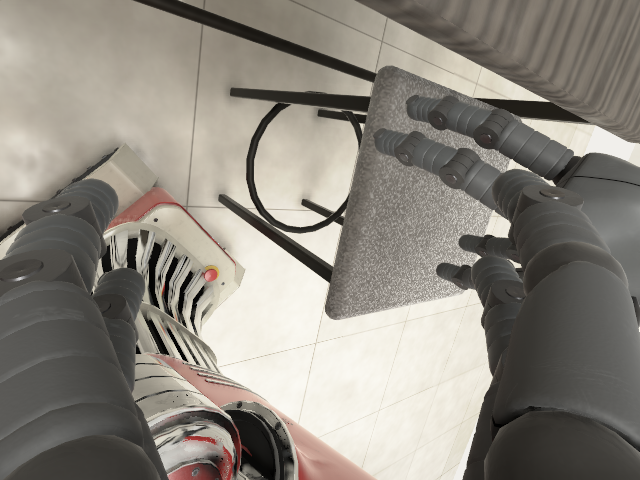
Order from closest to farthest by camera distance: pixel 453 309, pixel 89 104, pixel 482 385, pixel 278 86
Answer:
pixel 89 104 → pixel 278 86 → pixel 453 309 → pixel 482 385

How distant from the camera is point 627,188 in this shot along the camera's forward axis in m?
0.164

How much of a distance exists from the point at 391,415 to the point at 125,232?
2030 mm

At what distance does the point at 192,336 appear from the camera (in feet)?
2.197

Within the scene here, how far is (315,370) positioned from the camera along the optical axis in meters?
1.618

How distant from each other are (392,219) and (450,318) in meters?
1.849

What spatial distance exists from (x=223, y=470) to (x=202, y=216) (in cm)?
92.7

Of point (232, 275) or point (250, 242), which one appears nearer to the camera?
point (232, 275)

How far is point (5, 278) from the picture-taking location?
6.8cm

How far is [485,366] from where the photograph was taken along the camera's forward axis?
9.333ft

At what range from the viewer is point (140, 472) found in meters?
0.042

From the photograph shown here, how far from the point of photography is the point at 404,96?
1.628 ft

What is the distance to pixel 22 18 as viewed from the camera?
703mm

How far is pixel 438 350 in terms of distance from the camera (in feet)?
7.428

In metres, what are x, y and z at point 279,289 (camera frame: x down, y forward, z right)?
(0.185, 1.328, -0.151)

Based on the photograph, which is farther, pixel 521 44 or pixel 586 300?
pixel 521 44

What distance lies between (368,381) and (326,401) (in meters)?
0.281

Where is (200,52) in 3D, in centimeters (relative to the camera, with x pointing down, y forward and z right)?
(-47.7, 90.4, -30.4)

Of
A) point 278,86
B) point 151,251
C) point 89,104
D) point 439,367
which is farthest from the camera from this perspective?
point 439,367

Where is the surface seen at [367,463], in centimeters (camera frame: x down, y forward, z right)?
(141.2, 224.3, 30.0)

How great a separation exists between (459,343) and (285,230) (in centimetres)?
192.1

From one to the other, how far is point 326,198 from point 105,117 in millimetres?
720
